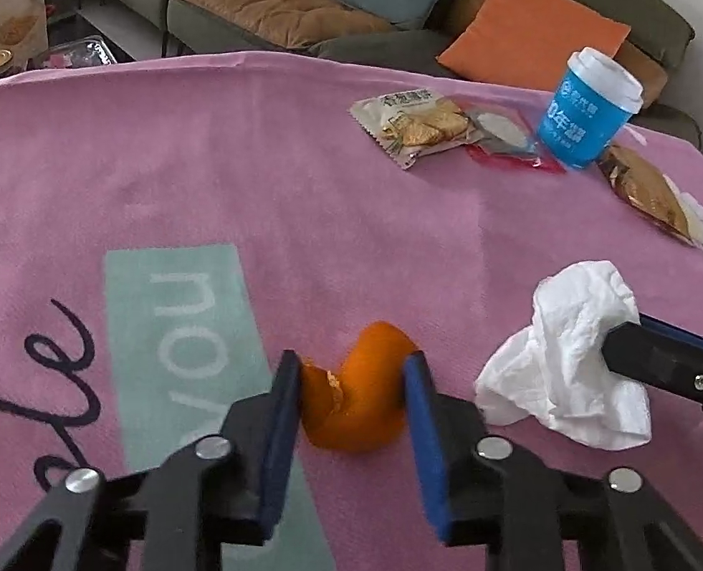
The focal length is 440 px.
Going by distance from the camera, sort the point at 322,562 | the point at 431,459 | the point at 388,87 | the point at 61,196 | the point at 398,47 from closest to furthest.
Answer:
the point at 431,459 → the point at 322,562 → the point at 61,196 → the point at 388,87 → the point at 398,47

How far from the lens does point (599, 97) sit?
8.46 inches

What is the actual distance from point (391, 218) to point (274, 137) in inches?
2.79

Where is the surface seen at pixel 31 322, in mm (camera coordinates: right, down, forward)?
(-107, 14, 120)

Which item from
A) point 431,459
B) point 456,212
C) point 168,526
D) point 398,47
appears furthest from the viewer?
point 398,47

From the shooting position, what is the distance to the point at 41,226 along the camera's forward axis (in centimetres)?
14.0

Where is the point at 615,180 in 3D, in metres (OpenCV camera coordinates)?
(0.188, -0.071, 0.268)

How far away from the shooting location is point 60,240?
140mm

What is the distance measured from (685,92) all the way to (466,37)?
85.9 centimetres

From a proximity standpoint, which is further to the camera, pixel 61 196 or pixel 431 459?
pixel 61 196

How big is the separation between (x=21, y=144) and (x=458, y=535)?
0.734 ft

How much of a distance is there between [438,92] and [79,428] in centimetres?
28.7

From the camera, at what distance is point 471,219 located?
0.21m

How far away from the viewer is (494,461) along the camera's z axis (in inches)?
2.77

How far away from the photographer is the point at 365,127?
0.22 m

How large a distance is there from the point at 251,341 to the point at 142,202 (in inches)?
2.93

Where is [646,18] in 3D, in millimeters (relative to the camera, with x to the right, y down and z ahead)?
(903, -792, 936)

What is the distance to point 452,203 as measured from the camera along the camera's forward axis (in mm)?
213

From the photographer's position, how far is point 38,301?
124mm

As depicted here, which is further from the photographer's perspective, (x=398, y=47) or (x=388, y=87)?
(x=398, y=47)

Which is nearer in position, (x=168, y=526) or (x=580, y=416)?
(x=168, y=526)

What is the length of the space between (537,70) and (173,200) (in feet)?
3.61

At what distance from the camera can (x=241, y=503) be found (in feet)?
0.21
